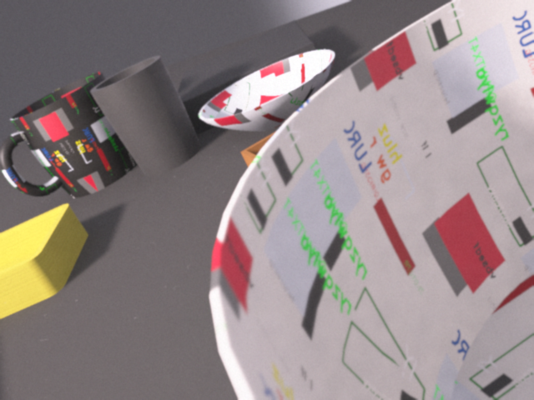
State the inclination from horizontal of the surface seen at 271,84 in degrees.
About 40°.
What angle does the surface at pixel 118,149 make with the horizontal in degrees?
About 81°.
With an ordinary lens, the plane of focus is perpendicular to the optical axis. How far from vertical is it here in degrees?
About 22°.
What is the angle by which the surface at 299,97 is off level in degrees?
About 43°.
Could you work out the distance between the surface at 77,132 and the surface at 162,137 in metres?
About 0.077m.
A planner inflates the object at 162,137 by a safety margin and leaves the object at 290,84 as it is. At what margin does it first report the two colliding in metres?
About 0.012m.
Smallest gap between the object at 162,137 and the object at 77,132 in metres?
About 0.011m.
